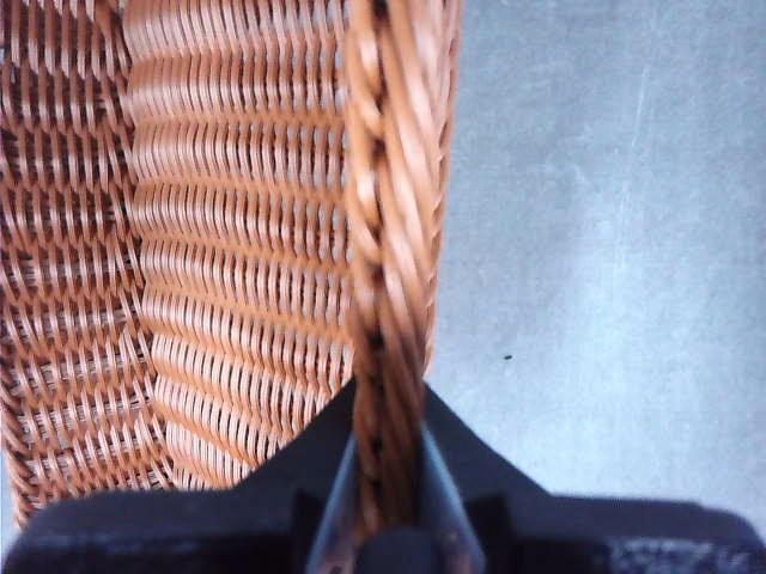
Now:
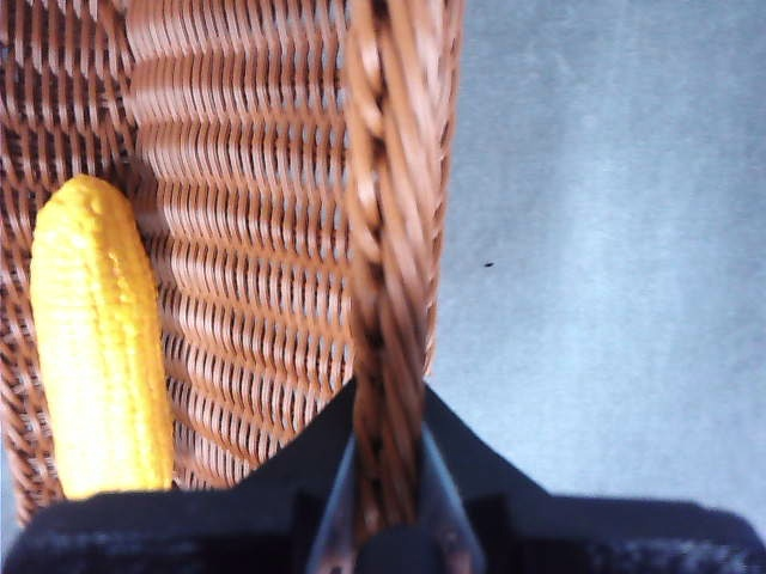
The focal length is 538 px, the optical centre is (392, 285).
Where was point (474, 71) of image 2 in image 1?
[495, 178]
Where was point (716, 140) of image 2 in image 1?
[727, 247]
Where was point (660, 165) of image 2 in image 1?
[673, 269]
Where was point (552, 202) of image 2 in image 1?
[569, 300]
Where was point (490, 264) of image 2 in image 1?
[508, 357]
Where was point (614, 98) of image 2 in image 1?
[627, 206]
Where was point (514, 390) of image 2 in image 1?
hidden
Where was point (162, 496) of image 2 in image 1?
on the gripper
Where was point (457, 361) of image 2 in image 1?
hidden
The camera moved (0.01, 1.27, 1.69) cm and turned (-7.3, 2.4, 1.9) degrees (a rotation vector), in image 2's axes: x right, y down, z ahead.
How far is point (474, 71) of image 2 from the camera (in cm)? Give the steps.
In image 1: (495, 178)
Lens distortion: small
Corrected for the turn = (495, 178) rotated by (7.3, -2.4, -1.9) degrees = (470, 102)
Parallax in y = 102 - 71 = 31 px
Pixels from centre = 102 - 285 = -183 px
Depth = (focal length * move down - pixels from centre * move ahead) / parallax = (538 * 1.27 - (-183) * 1.69) / 31 = (683.26 - (-309.27)) / 31 = 992.53 / 31 = 32.0 cm
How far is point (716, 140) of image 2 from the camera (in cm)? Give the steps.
In image 1: (727, 247)
Lens distortion: small
Corrected for the turn = (727, 247) rotated by (7.3, -2.4, -1.9) degrees = (700, 168)
Parallax in y = 168 - 140 = 28 px
Pixels from centre = 168 - 285 = -117 px
Depth = (focal length * move down - pixels from centre * move ahead) / parallax = (538 * 1.27 - (-117) * 1.69) / 28 = (683.26 - (-197.73)) / 28 = 880.99 / 28 = 31.5 cm
